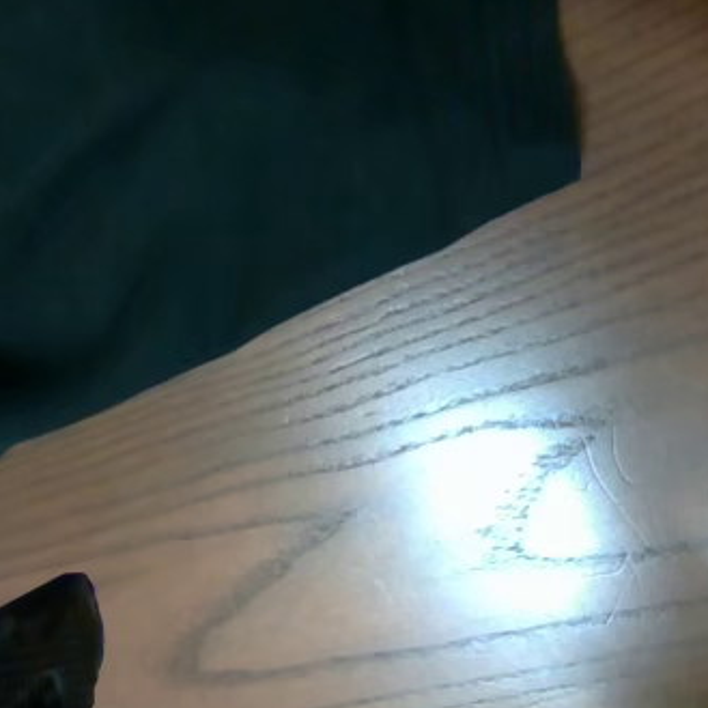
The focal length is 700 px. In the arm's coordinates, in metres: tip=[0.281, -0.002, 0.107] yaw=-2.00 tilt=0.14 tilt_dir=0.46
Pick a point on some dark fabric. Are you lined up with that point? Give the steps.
Dark fabric: at (82, 173)
Spot straight below the gripper: (483, 354)
Gap right in the image: about -0.115 m
Gap up in the image: about 0.052 m
Image right, in the arm's axes = (cos(yaw), sin(yaw)) = (cos(-2.00), sin(-2.00)) = (-0.416, -0.909)
Image up, in the arm's axes = (-sin(yaw), cos(yaw)) = (0.909, -0.416)
Move = gap right * image right + gap up * image up = -0.115 * (-0.416, -0.909) + 0.052 * (0.909, -0.416) = (0.095, 0.083) m
Goal = tip + move = (0.281, -0.002) + (0.095, 0.083) = (0.376, 0.081) m
Length of the move = sqrt(0.095^2 + 0.083^2) = 0.126 m
Lined up (within 0.02 m)? 0.126 >= 0.02, so no
